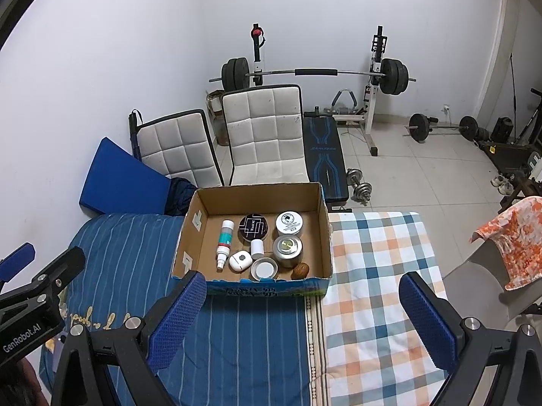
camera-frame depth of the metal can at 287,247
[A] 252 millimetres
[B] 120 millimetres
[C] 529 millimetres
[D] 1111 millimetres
C
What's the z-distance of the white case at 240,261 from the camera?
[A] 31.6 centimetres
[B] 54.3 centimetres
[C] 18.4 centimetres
B
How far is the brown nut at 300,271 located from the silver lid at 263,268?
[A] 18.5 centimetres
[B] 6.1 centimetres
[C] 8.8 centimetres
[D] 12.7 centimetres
C
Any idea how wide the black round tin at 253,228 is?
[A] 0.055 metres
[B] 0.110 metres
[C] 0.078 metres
C
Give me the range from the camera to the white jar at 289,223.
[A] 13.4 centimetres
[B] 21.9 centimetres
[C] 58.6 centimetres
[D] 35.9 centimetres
C
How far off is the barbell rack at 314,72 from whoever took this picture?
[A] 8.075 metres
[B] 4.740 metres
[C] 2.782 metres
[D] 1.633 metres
D
